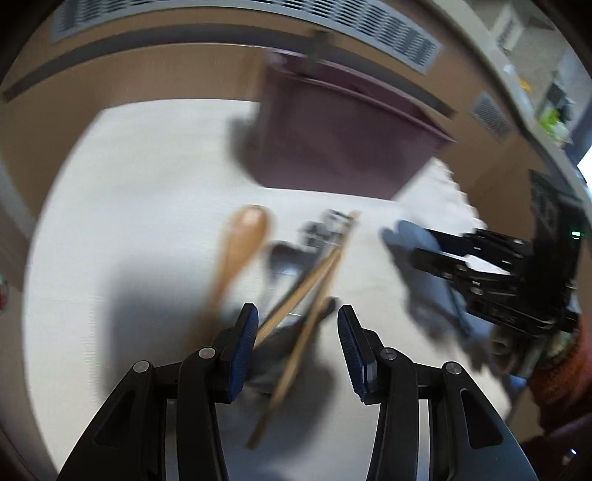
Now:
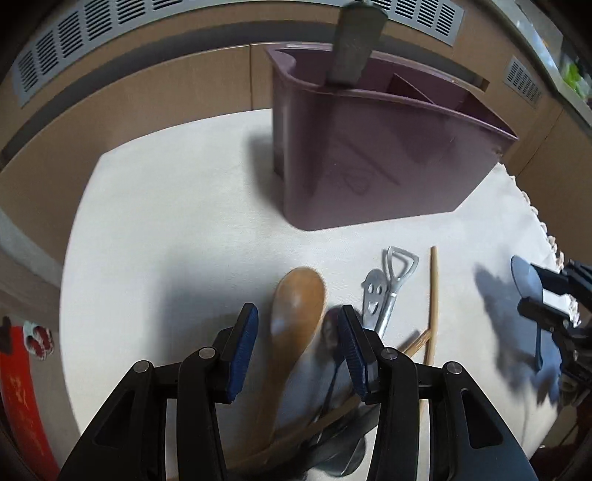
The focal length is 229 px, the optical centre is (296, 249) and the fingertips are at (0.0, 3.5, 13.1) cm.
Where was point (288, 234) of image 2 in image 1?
[250, 187]
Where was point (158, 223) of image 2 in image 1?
[145, 164]
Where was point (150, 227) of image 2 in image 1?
[137, 166]
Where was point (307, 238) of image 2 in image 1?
[264, 192]
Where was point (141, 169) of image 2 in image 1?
[136, 125]
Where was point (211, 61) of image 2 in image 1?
[209, 52]
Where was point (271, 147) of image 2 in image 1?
[251, 128]
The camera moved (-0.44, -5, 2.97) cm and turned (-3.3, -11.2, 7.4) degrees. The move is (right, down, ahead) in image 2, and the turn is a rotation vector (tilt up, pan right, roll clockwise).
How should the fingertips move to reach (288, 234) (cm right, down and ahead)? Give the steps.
Match in image 1: (250, 187)
Lens distortion: small
With the camera's turn undone = (250, 187) rotated by (3.3, 11.2, -7.4) degrees = (287, 178)
Disparity in y = 178 - 234 = -56 px
Pixels from centre = 178 - 249 = -71 px
Depth = (focal length × move down - pixels from centre × move ahead) / disparity = (229 × (-5) - (-71) × 2.97) / (-56) = (-1145 - (-210.87)) / (-56) = -934.13 / (-56) = 16.7 cm
Right of the camera = (x - centre x) × depth / focal length = (288 - 296) × 16.7 / 229 = -0.6 cm
Down from the camera = (y - centre y) × depth / focal length = (234 - 249) × 16.7 / 229 = -1.1 cm
From the fingertips = (right, down, depth) - fingertips = (-0.6, -1.1, 16.7) - (0.0, 3.5, 13.1) = (-0.6, -4.6, 3.6) cm
Would closing now pinch that exact spot? no
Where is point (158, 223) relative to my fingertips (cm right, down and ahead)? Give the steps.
Match in image 1: (145, 164)
Lens distortion: too large to triangulate
Depth by eye ≈ 15.1 cm
Right of the camera ≈ -10.6 cm
Down from the camera ≈ -2.0 cm
From the fingertips = (right, down, depth) - fingertips = (-10.6, -2.0, 15.1) - (0.0, 3.5, 13.1) = (-10.6, -5.5, 2.0) cm
Would closing now pinch that exact spot? no
